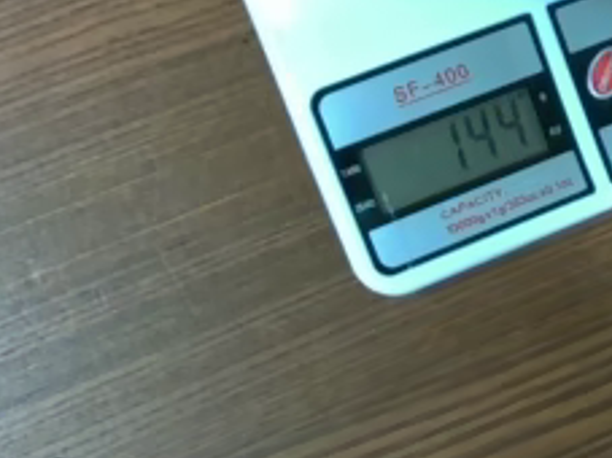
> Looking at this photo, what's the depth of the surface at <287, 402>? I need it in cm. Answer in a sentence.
The surface at <287, 402> has a depth from the camera of 26.5 centimeters.
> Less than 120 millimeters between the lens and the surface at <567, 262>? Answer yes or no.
no
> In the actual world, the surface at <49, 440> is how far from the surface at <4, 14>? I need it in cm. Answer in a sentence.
Measured point to point, the surface at <49, 440> and the surface at <4, 14> are 12.3 centimeters apart.
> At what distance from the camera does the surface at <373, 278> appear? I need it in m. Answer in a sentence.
The range from the camera to the surface at <373, 278> is 0.249 meters.
